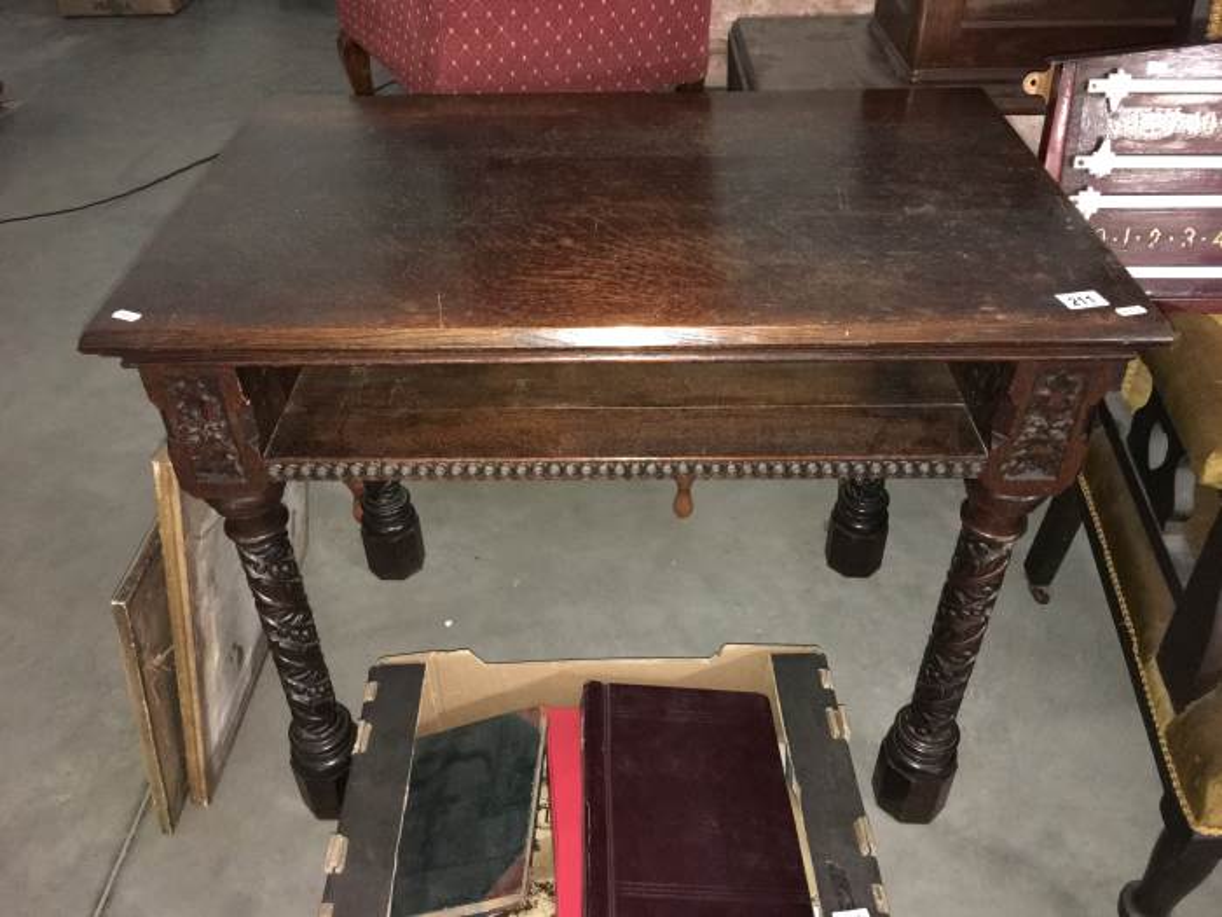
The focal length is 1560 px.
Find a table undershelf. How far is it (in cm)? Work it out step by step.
Location: (622, 420)
Endpoints: (276, 425), (967, 420)
Size in the image = √((967 - 276)² + (425 - 420)²) = 691 px
Physical size ≈ 67.0 cm
Distance = focal length · physical size / size in the image = 1560 · 67.0 / 691 = 151.3 cm
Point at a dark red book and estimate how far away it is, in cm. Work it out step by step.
Location: (686, 806)
Endpoints: (617, 685), (749, 914)
Size in the image = √((749 - 617)² + (914 - 685)²) = 264 px
Physical size ≈ 27.6 cm
Distance = focal length · physical size / size in the image = 1560 · 27.6 / 264 = 163.1 cm
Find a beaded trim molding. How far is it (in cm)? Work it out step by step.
Location: (624, 470)
Endpoints: (267, 470), (980, 470)
Size in the image = 980 - 267 = 713 px
Physical size ≈ 67.6 cm
Distance = focal length · physical size / size in the image = 1560 · 67.6 / 713 = 147.9 cm
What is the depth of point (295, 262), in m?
1.44
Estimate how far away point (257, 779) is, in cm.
190.3
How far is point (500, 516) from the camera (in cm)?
233.3
